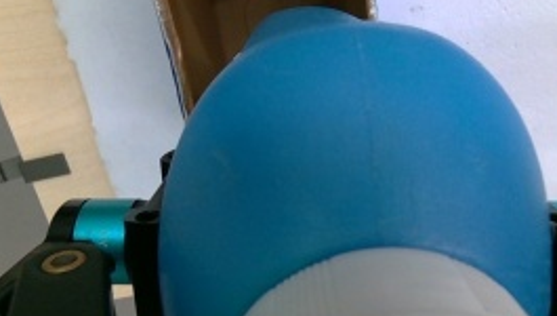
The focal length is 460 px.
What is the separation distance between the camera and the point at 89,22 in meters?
0.383

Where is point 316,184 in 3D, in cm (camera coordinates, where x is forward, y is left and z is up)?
(7.3, -0.6, -0.4)

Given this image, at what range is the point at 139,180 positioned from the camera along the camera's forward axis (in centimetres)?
42.4

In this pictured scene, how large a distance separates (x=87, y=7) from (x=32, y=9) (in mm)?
49

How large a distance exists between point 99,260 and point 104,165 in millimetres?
370

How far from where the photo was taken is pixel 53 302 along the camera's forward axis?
0.234 feet

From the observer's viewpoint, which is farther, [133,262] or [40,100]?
[40,100]

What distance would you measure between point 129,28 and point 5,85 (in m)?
0.128

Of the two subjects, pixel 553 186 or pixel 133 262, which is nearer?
pixel 133 262

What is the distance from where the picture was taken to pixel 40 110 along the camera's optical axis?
41.6 centimetres

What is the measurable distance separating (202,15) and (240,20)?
69 mm

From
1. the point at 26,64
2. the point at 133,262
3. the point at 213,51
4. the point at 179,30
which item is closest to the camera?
the point at 133,262

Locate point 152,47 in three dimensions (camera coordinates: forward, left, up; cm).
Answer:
(38.8, 10.5, 9.3)

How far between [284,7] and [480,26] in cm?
16.1

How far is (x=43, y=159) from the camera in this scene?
0.429 metres

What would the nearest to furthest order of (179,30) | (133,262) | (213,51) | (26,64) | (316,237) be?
(316,237), (133,262), (179,30), (213,51), (26,64)

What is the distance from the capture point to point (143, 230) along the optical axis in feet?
0.314

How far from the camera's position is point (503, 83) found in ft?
1.263

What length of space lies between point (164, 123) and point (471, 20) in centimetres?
27.4

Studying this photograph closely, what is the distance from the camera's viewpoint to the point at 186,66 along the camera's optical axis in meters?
0.228

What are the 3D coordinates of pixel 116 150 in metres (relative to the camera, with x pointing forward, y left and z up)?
(0.417, 0.146, 0.007)

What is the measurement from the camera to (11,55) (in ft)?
1.316

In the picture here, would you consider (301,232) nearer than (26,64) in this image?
Yes
